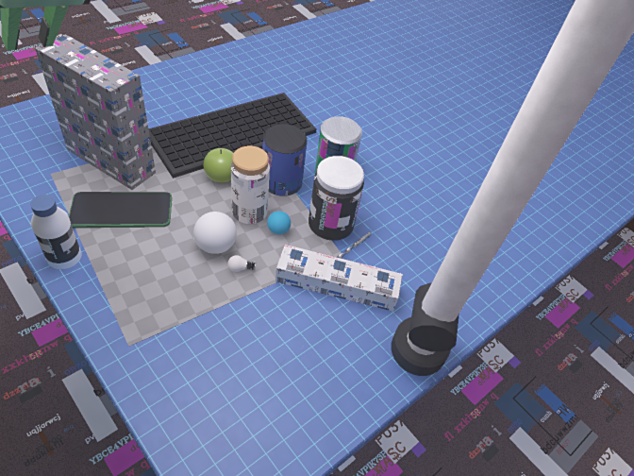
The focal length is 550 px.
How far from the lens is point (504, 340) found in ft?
5.158

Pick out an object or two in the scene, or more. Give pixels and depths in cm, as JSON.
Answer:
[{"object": "phone", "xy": [121, 210], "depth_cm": 92.5}, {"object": "bulb", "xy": [240, 263], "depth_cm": 86.3}, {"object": "box", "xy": [99, 110], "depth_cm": 86.0}, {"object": "ball", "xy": [215, 232], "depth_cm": 85.0}]

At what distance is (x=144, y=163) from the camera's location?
3.142ft

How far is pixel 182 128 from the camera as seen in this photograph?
1.055 m

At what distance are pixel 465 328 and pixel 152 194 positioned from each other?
0.567 m

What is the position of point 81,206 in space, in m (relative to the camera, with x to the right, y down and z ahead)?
(-0.382, -0.051, 0.922)

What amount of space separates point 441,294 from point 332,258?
23.6cm

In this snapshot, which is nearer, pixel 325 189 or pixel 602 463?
pixel 325 189

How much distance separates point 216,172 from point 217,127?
0.148m

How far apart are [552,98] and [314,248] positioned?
539 mm

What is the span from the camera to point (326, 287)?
0.854m

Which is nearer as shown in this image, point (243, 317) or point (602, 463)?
point (243, 317)

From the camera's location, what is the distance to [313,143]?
109.8cm

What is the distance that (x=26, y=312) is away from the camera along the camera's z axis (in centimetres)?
148.5

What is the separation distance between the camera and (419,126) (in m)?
1.171

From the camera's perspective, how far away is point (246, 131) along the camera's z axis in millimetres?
1070

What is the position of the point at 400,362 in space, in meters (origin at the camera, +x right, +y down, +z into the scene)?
(0.121, 0.181, 0.792)

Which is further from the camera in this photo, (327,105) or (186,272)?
(327,105)
